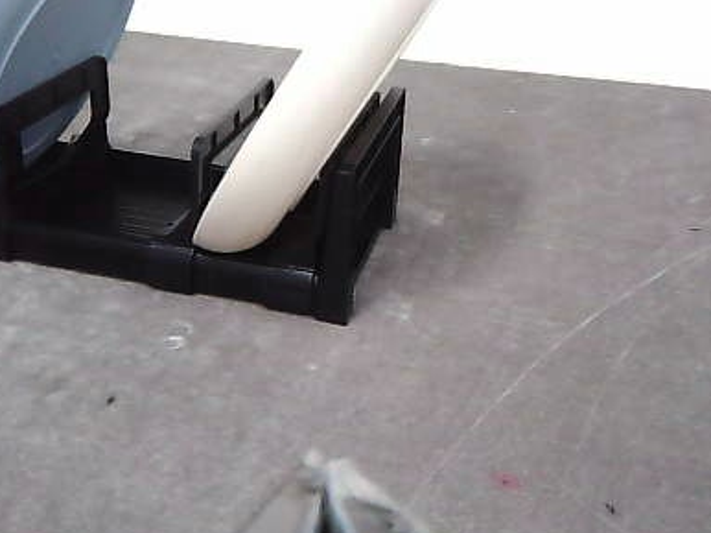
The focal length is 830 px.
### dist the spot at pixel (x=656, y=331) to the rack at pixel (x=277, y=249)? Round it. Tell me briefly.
18 centimeters or so.

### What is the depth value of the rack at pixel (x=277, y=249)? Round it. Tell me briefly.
About 40 centimeters.

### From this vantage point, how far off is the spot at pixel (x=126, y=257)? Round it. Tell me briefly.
41 centimeters from the camera.

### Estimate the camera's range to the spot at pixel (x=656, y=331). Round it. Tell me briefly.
Close to 39 centimeters.

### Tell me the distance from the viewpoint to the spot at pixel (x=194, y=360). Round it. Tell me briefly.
Around 36 centimeters.

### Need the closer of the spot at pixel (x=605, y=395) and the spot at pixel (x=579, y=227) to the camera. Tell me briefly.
Closer: the spot at pixel (x=605, y=395)

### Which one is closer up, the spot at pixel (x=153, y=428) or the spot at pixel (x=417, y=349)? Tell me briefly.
That's the spot at pixel (x=153, y=428).

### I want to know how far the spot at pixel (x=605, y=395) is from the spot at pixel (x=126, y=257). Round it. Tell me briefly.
About 23 centimeters apart.

